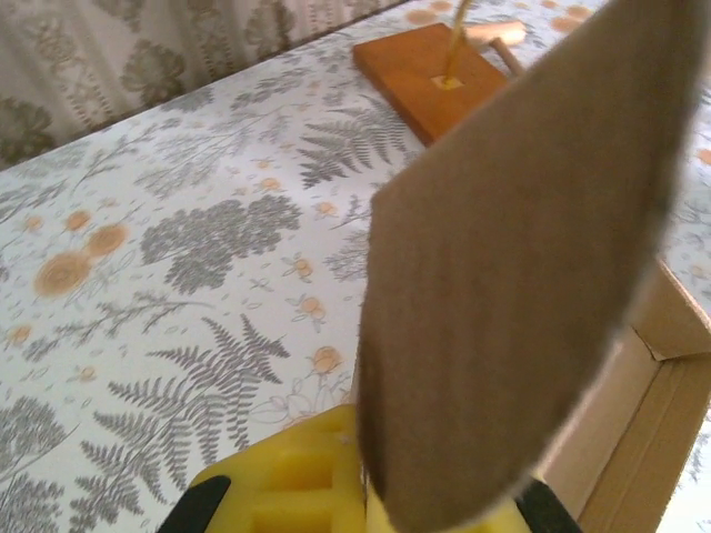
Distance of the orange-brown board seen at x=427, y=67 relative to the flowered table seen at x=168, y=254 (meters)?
0.323

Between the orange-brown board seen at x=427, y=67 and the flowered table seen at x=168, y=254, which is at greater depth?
orange-brown board

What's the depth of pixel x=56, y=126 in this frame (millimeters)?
423

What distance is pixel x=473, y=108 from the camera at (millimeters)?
417

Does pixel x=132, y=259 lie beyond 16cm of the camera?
Yes

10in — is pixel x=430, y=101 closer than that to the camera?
No

